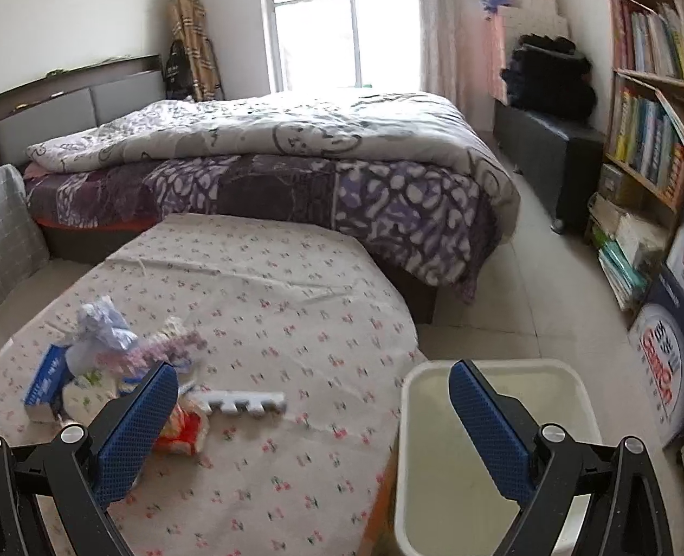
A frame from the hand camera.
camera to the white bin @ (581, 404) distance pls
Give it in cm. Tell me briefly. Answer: About 28.6 cm from the camera.
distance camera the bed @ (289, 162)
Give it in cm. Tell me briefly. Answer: Around 67.2 cm.
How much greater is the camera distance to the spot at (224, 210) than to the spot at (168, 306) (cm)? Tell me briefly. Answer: 24.9 cm more distance.
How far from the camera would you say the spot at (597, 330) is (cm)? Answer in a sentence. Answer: The depth is 69.8 cm.
